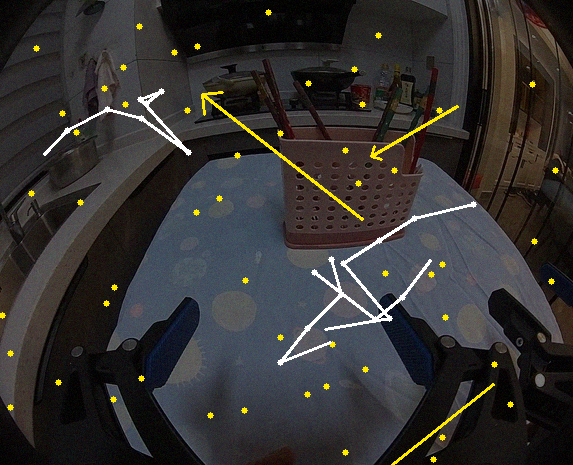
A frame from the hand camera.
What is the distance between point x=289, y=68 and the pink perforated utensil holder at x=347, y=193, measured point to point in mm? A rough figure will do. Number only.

1209

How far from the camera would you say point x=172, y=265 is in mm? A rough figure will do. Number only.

272

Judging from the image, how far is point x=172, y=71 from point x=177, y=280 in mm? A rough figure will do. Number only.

1115

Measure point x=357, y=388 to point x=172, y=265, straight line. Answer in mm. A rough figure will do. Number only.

268

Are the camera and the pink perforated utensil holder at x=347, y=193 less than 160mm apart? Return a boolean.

False

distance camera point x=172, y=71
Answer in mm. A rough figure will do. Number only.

780

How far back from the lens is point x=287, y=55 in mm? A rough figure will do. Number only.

973

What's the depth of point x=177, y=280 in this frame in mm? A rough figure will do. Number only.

253

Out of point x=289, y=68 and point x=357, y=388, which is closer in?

point x=357, y=388

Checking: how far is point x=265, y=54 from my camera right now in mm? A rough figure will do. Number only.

962

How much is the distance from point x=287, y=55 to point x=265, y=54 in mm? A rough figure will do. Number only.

137

